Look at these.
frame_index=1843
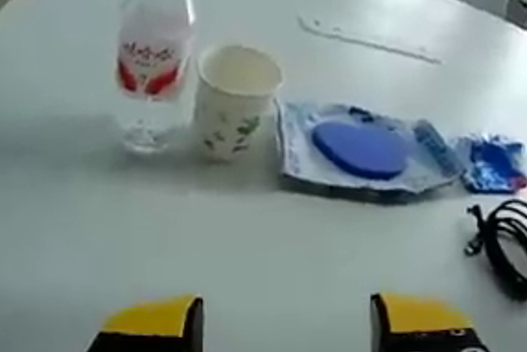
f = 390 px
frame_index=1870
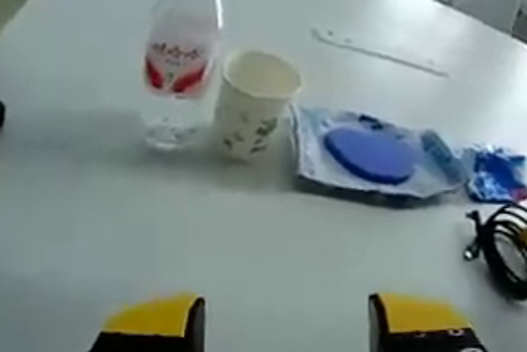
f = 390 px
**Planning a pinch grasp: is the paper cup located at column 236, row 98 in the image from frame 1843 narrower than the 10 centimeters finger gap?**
yes

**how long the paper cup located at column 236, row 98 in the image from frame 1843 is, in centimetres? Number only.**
9.5

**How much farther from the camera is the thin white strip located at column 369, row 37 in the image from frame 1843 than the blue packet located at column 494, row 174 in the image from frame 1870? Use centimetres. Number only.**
18.9

